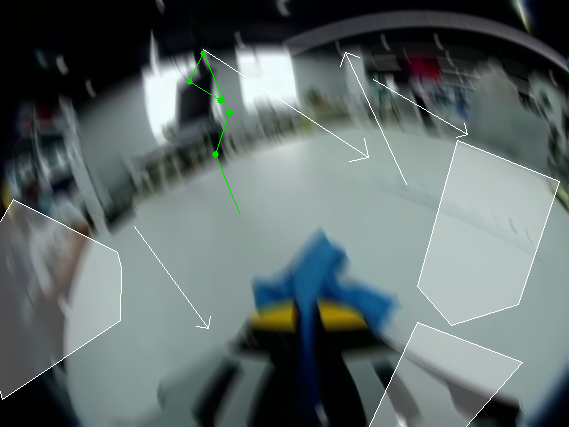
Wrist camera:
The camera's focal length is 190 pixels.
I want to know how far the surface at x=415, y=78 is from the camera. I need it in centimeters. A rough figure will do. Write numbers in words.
one hundred sixty-three centimetres

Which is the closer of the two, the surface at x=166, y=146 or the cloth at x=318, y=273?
the cloth at x=318, y=273

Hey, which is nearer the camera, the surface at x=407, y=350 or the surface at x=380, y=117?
the surface at x=407, y=350

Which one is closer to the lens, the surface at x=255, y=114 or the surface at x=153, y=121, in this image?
the surface at x=153, y=121

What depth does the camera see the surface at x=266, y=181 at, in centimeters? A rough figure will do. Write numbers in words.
thirty-five centimetres

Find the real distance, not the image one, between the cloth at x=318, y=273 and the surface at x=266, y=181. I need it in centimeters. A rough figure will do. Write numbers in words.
twenty-six centimetres

